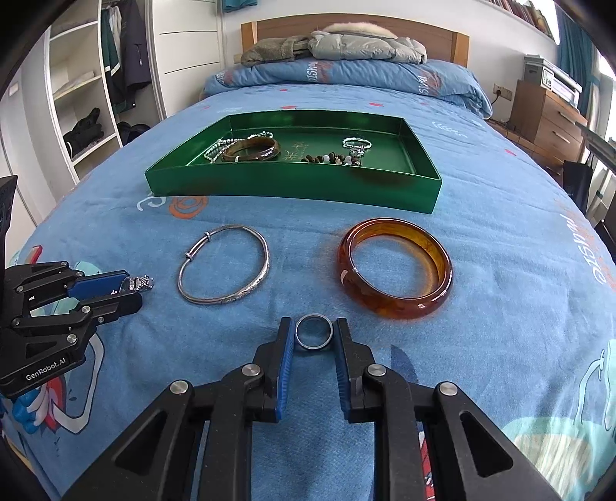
Give an estimate of the distance between pixel (230, 73) and the green tray at (292, 183).
(A) 85.9 cm
(B) 192.3 cm
(C) 128.5 cm
Answer:
(C) 128.5 cm
Give an estimate of the distance between pixel (195, 434) and pixel (342, 152).
(A) 17.0 cm
(B) 29.7 cm
Answer:
(B) 29.7 cm
Give an estimate of the distance between pixel (191, 246) and pixel (442, 106).
(A) 59.4 cm
(B) 311.9 cm
(C) 179.4 cm
(D) 103.2 cm
Answer:
(D) 103.2 cm
Give an estimate of the distance between pixel (205, 334) and pixel (263, 138).
(A) 26.1 cm
(B) 50.8 cm
(C) 99.0 cm
(D) 192.8 cm
Answer:
(A) 26.1 cm
Depth reading at the green tray at (292, 183)?
(A) 19.0 cm
(B) 40.9 cm
Answer:
(A) 19.0 cm
